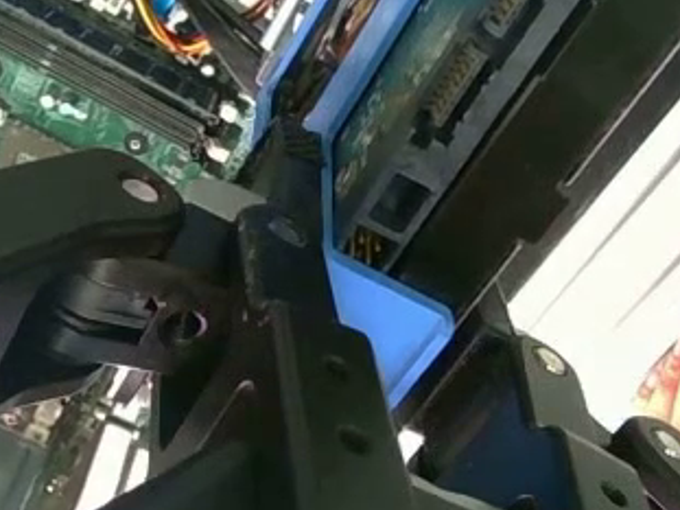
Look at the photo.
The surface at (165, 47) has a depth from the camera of thirty-seven centimetres.
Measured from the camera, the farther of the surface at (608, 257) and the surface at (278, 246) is the surface at (608, 257).
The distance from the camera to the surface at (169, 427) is eleven centimetres.
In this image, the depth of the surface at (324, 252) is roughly twelve centimetres.
